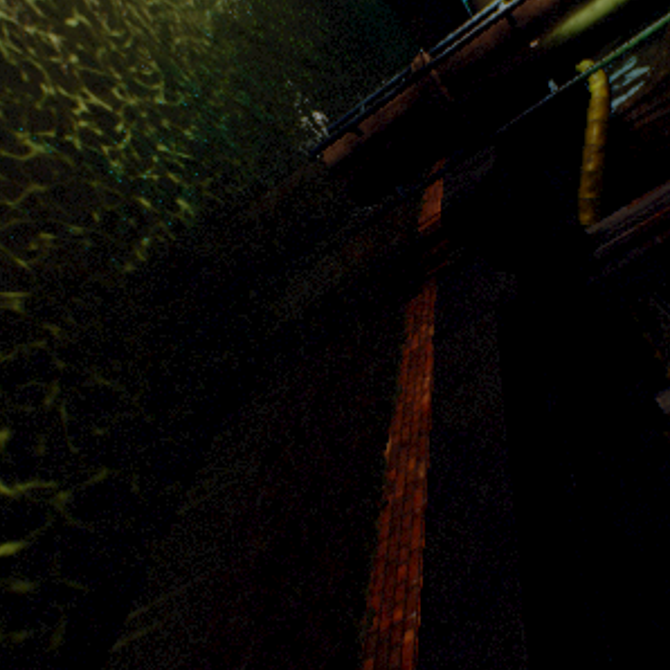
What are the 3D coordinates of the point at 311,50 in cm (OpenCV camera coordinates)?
(-65, -909, 2239)

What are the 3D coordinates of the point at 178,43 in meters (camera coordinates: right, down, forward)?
(-3.75, -7.23, 17.72)

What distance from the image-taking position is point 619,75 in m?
17.5

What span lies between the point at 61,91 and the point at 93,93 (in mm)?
881

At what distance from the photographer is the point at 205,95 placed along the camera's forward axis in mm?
17383

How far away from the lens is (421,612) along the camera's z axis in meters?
4.40

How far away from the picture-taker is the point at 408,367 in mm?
7252

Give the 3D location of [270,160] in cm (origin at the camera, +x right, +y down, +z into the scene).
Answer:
(-147, -433, 1761)

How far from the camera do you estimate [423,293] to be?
8509mm

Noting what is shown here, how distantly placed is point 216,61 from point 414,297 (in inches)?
502

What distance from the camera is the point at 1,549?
730 centimetres

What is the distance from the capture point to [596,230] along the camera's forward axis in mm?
11423

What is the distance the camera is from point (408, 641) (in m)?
4.40

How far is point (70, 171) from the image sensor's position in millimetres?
11626
